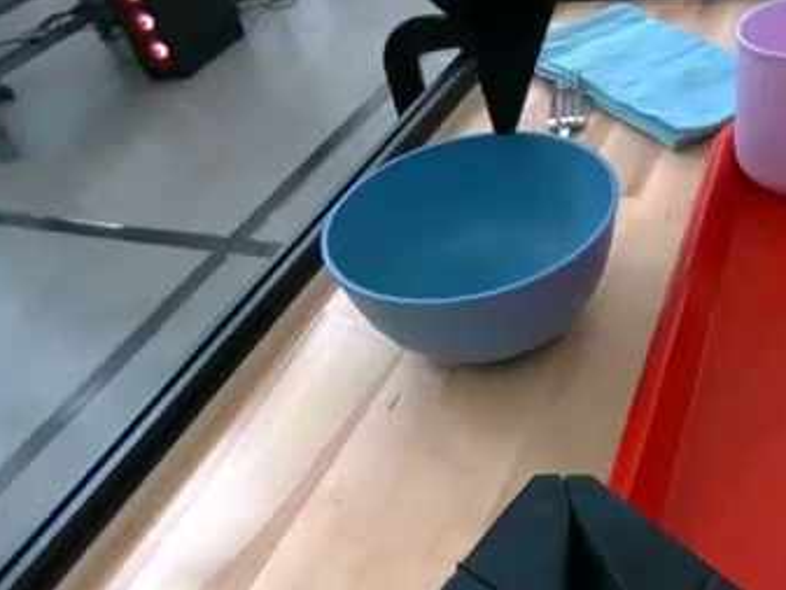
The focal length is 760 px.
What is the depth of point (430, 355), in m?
0.385
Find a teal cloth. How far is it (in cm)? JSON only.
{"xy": [654, 73], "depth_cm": 59.8}
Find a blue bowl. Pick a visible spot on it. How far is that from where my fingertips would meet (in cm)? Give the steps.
Where the fingertips would meet: pixel (572, 516), depth: about 11.0 cm
Blue bowl: pixel (467, 234), depth: about 45.3 cm
Forward = object depth - fingertip depth = 45.3 - 11.0 = 34.3 cm
Right of the fingertips: about -3.1 cm
Down from the fingertips: about -10.9 cm
Straight-line distance = sqrt(forward^2 + right^2 + down^2) = sqrt(34.3^2 + (-3.1)^2 + (-10.9)^2) = 36.1 cm
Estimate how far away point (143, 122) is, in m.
3.222
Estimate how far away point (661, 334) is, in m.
0.366
